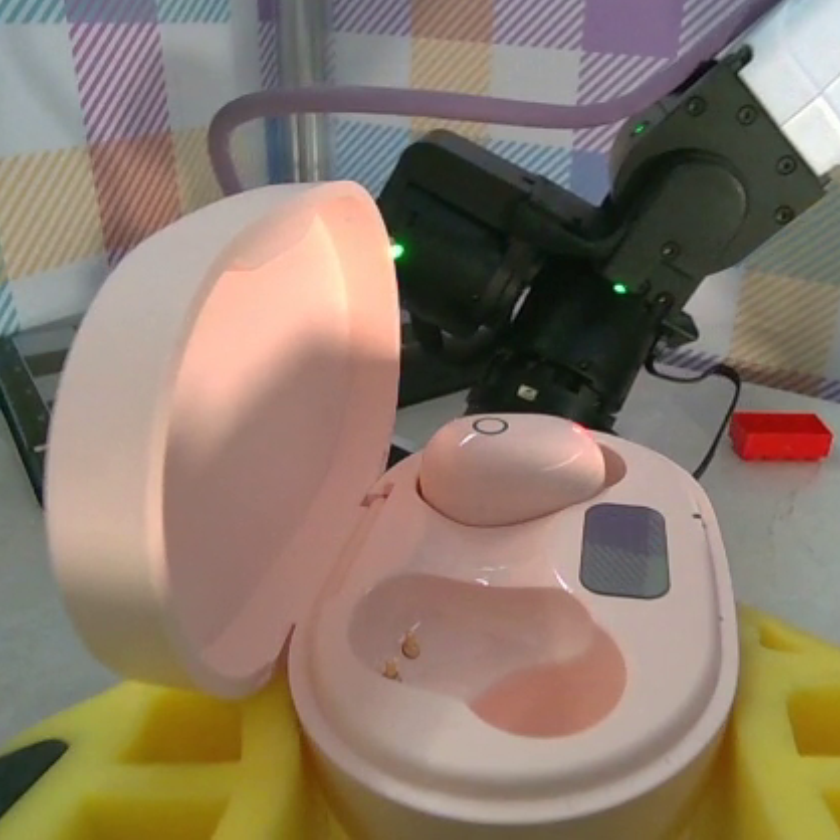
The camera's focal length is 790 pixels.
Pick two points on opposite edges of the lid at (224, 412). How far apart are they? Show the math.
Actual size ≈ 4.1 cm
Edge pixels: (167, 683), (272, 188)
Size in pixels = √((272 - 167)² + (683 - 188)²) = 506 px
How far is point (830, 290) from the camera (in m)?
0.702
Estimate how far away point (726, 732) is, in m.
0.063
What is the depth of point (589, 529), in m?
0.080
